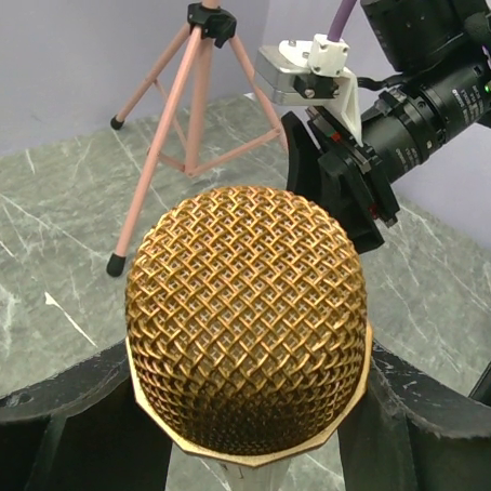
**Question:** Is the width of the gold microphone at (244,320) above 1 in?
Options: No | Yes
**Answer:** Yes

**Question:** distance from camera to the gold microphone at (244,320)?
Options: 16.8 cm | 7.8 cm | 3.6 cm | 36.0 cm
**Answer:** 7.8 cm

